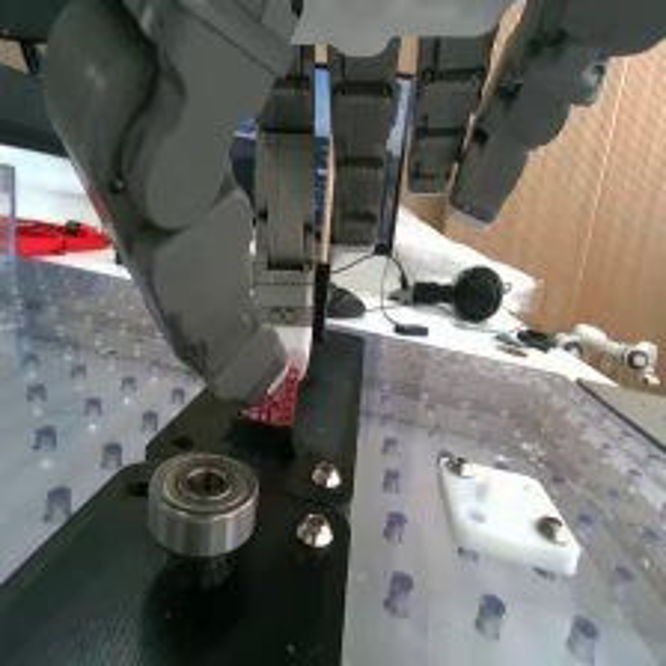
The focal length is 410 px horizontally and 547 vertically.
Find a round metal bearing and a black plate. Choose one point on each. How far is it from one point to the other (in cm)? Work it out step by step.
Round metal bearing: pixel (203, 503), depth ≈ 8.5 cm
Black plate: pixel (111, 572), depth ≈ 8.8 cm
Offset across the image ≈ 2.4 cm
Depth offset = 8.8 - 8.5 = 0.3 cm
Total distance = √(offset across the image² + depth offset²) = √(2.4² + 0.3²) = 2.4 cm
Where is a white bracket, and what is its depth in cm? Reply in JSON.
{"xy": [509, 515], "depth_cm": 13.4}
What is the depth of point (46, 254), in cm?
74.2
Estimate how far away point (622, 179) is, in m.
2.442
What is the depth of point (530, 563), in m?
0.125
